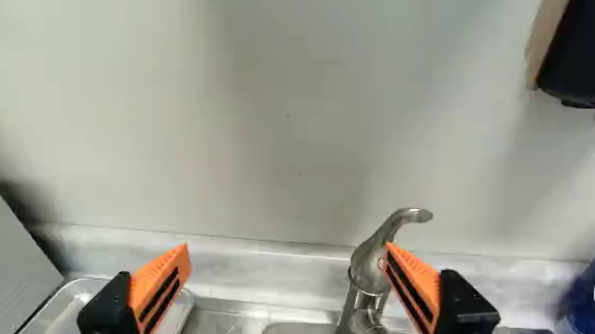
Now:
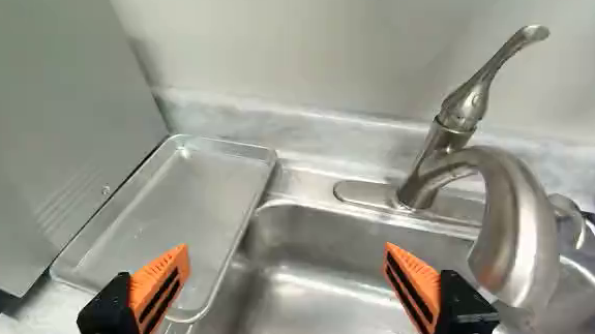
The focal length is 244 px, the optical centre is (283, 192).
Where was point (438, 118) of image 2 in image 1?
[350, 274]
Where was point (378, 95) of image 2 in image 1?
[297, 227]
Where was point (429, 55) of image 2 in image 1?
[338, 193]
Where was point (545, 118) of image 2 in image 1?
[471, 240]
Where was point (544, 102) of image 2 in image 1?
[465, 227]
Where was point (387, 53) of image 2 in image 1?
[295, 192]
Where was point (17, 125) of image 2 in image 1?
out of view
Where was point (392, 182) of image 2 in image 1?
[330, 320]
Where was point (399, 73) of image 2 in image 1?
[313, 208]
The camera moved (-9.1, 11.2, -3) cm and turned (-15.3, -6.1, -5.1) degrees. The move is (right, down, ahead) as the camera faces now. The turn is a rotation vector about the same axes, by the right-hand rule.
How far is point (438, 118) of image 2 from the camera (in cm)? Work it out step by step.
In image 1: (350, 274)
Lens distortion: small
Corrected for the turn = (350, 274) rotated by (15.3, 6.1, 5.1) degrees = (370, 214)
Shift in y = 214 − 118 = 96 px
Pixels from centre = 214 − 192 = 22 px
Depth = (focal length × move down − pixels from centre × move ahead) ÷ shift = (244 × 11.2 − 22 × (-3)) ÷ 96 = (2732.8 − (-66)) ÷ 96 = 2798.8 ÷ 96 = 29.2 cm
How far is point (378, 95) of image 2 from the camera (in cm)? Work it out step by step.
In image 1: (297, 227)
Lens distortion: small
Corrected for the turn = (297, 227) rotated by (15.3, 6.1, 5.1) degrees = (323, 164)
Shift in y = 164 − 95 = 69 px
Pixels from centre = 164 − 192 = -28 px
Depth = (focal length × move down − pixels from centre × move ahead) ÷ shift = (244 × 11.2 − (-28) × (-3)) ÷ 69 = (2732.8 − 84) ÷ 69 = 2648.8 ÷ 69 = 38.4 cm
